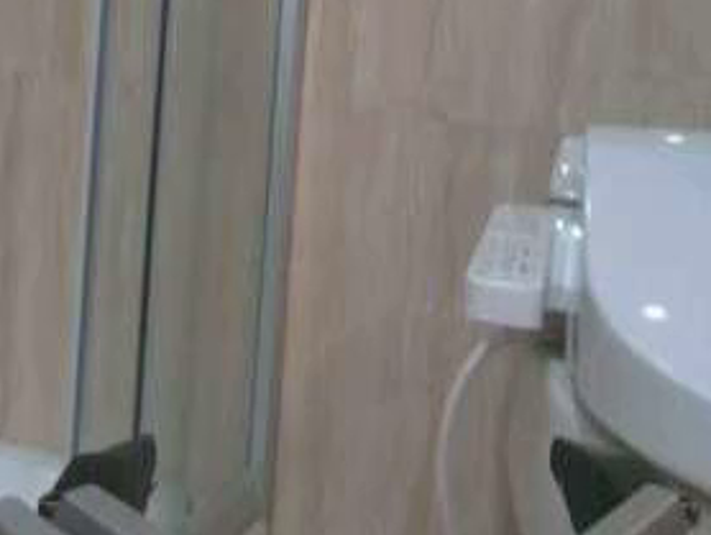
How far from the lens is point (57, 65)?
3.849 feet

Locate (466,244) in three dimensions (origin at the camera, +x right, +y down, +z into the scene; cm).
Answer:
(14.4, -2.3, 106.6)

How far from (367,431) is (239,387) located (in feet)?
0.59

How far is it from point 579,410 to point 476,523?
0.49 meters

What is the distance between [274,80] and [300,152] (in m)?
0.08

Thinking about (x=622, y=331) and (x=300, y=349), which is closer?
(x=622, y=331)

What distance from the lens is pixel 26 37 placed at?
118.2cm

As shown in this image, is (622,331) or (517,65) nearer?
(622,331)

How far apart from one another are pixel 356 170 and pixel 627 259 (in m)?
0.54

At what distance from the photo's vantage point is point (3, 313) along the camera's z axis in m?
1.20

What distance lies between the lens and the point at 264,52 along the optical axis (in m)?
1.11

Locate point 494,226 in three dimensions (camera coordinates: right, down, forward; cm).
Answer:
(13.3, -3.0, 79.3)

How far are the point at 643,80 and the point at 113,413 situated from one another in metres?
0.68

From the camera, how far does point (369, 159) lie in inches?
43.04

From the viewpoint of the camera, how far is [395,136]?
1084 millimetres

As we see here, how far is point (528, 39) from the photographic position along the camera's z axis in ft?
3.42

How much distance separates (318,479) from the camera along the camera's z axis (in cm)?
112.2

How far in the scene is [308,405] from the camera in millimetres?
1122

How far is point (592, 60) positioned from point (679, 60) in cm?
9.9

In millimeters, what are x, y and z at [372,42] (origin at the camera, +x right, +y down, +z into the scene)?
(25, -223, 1087)
